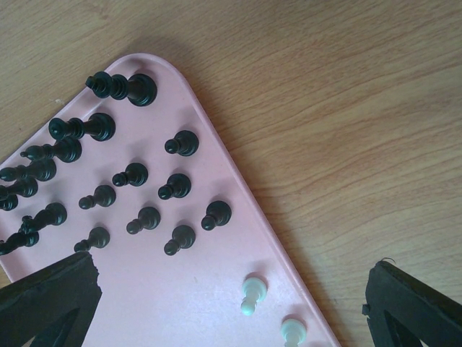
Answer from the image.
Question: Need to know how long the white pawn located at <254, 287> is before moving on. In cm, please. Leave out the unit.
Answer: 2.2

